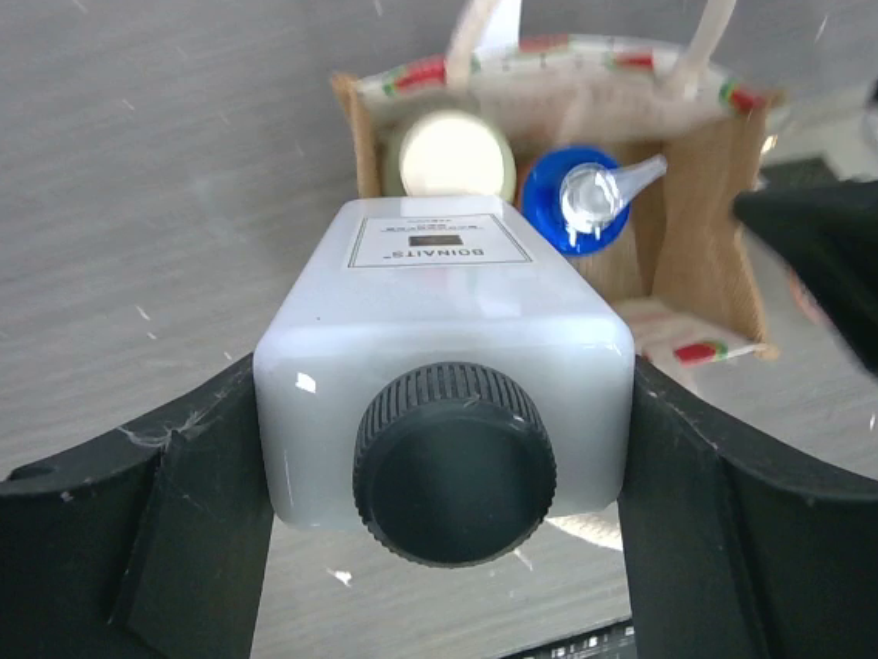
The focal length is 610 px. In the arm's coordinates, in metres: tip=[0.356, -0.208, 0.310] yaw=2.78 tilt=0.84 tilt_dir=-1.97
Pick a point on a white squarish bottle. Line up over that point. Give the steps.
White squarish bottle: at (444, 327)
Spot straight below the gripper: (447, 359)
Error right in the image ≈ -0.001 m
Error up in the image ≈ 0.012 m
Image right, in the arm's axes = (cos(yaw), sin(yaw)) = (cos(2.78), sin(2.78)) = (-0.935, 0.354)
Image up, in the arm's axes = (-sin(yaw), cos(yaw)) = (-0.354, -0.935)
Move = error right * image right + error up * image up = -0.001 * (-0.935, 0.354) + 0.012 * (-0.354, -0.935) = (-0.003, -0.012) m
Goal = tip + move = (0.356, -0.208) + (-0.003, -0.012) = (0.353, -0.220) m
Distance to move = sqrt((-0.003)^2 + (-0.012)^2) = 0.012 m
Lined up before moving (within 0.02 m)? 0.012 < 0.02, so yes
